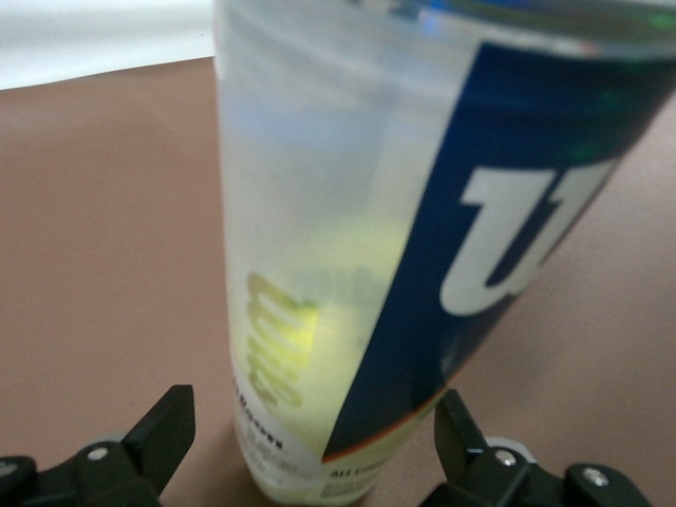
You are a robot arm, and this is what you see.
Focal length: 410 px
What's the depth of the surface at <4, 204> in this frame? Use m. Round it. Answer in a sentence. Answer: The z-distance from the camera to the surface at <4, 204> is 0.28 m.
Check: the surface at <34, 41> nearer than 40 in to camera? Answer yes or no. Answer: yes
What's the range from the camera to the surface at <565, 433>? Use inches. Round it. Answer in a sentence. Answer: The surface at <565, 433> sits 9 in from the camera.
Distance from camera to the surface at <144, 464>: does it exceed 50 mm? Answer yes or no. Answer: yes
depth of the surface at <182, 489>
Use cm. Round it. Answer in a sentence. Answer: Seen from the camera, the surface at <182, 489> lies at a depth of 18 cm.
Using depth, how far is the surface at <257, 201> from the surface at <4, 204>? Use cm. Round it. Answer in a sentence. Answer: As the crow flies, the surface at <257, 201> to the surface at <4, 204> is 29 cm.
